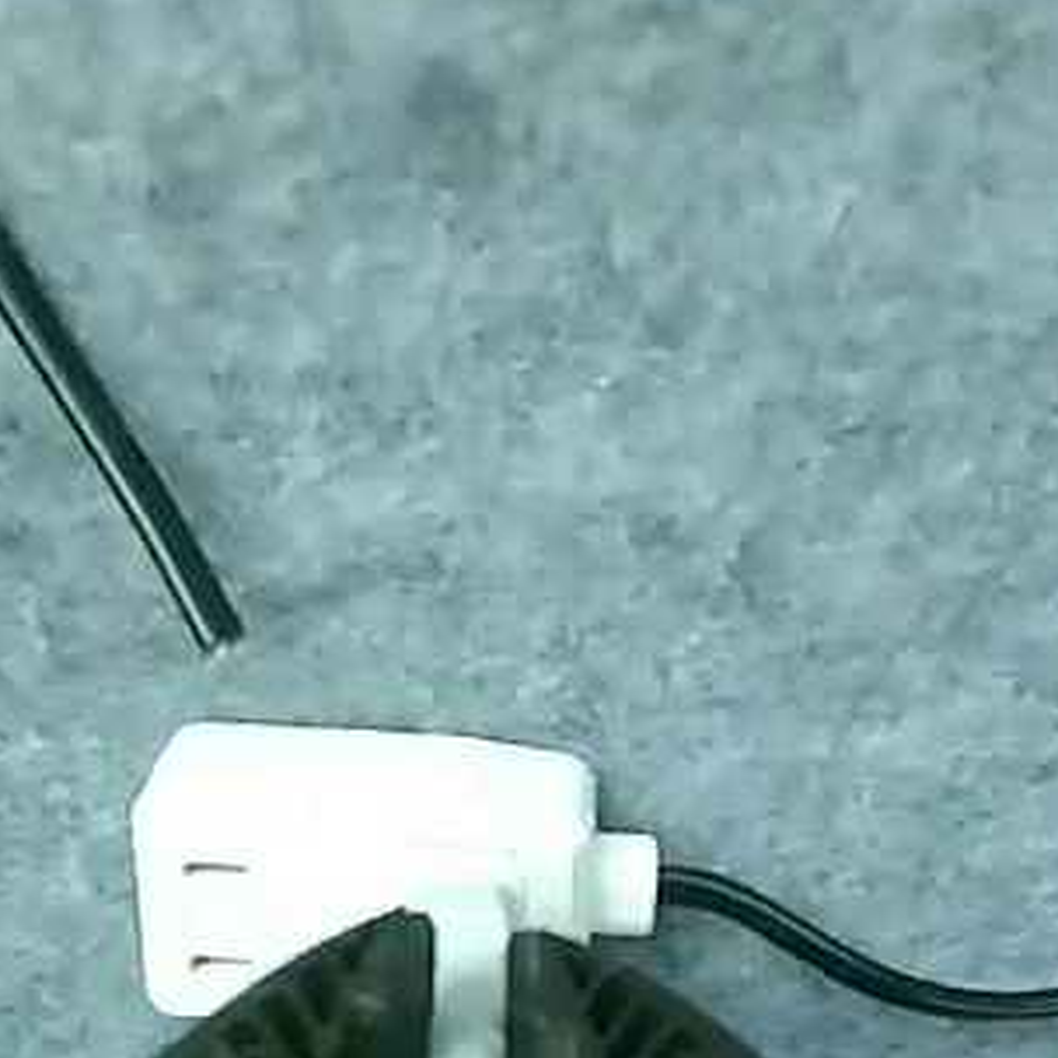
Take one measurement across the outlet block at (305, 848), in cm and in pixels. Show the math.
True size ≈ 4.9 cm
Opposite edges: (138, 879), (595, 796)
Size in the image = √((595 − 138)² + (879 − 796)²) = 464 px
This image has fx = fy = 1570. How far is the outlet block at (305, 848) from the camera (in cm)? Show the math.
Depth = focal length × true size ÷ size in the image = 1570 × 4.9 ÷ 464 = 16.6 cm
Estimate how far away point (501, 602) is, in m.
0.174
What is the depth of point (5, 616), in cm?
17.6
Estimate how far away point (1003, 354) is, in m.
0.161
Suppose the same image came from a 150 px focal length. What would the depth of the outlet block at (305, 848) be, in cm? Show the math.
Depth = focal length × true size ÷ size in the image = 150 × 4.9 ÷ 464 = 1.6 cm
